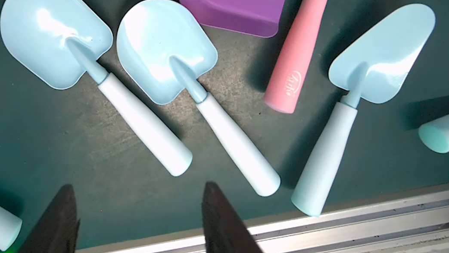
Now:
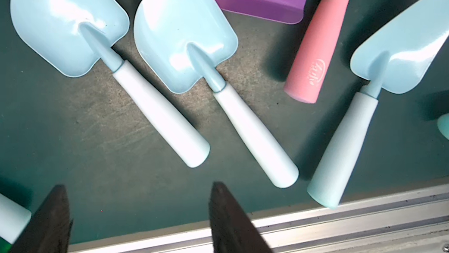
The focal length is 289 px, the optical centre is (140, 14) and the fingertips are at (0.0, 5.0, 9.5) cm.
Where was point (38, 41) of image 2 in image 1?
[27, 56]
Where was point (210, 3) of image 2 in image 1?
[189, 18]
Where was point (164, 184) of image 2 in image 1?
[151, 193]
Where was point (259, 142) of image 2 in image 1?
[241, 151]
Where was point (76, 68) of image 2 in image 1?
[64, 81]
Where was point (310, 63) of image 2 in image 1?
[287, 75]
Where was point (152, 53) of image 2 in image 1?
[135, 66]
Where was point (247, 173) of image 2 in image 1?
[232, 182]
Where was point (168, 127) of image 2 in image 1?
[152, 137]
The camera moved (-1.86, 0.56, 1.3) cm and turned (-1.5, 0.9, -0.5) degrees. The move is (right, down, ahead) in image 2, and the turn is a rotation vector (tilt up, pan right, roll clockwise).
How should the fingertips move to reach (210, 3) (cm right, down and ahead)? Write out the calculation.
Match in image 1: (189, 18)
Lens distortion: small
With the camera's turn undone = (189, 18) rotated by (1.5, -0.9, 0.5) degrees = (184, 11)
Shift in x = 184 − 210 = -26 px
Pixels from centre = 184 − 140 = 44 px
Depth = (focal length × move right − pixels from centre × move ahead) ÷ shift = (289 × (-1.86) − 44 × 1.3) ÷ (-26) = (-537.54 − 57.2) ÷ (-26) = -594.74 ÷ (-26) = 22.9 cm
Right of the camera = (x − centre x) × depth ÷ focal length = (210 − 140) × 22.9 ÷ 289 = 5.5 cm
Down from the camera = (y − centre y) × depth ÷ focal length = (3 − 14) × 22.9 ÷ 289 = -0.9 cm
From the fingertips = (right, down, depth) − fingertips = (5.5, -0.9, 22.9) − (0.0, 5.0, 9.5) = (5.5, -5.9, 13.4) cm
If I closed now, would that point be between the fingertips? no
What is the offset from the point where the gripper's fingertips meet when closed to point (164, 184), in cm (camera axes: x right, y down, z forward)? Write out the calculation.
Match in image 1: (151, 193)
Lens distortion: small
With the camera's turn undone = (151, 193) rotated by (1.5, -0.9, 0.5) degrees = (145, 183)
Shift in x = 145 − 164 = -19 px
Pixels from centre = 145 − 140 = 5 px
Depth = (focal length × move right − pixels from centre × move ahead) ÷ shift = (289 × (-1.86) − 5 × 1.3) ÷ (-19) = (-537.54 − 6.5) ÷ (-19) = -544.04 ÷ (-19) = 28.6 cm
Right of the camera ≈ 2.4 cm
Down from the camera ≈ 15.7 cm
From the fingertips = (right, down, depth) − fingertips = (2.4, 15.7, 28.6) − (0.0, 5.0, 9.5) = (2.4, 10.7, 19.1) cm
If I closed now, would that point be between the fingertips? no
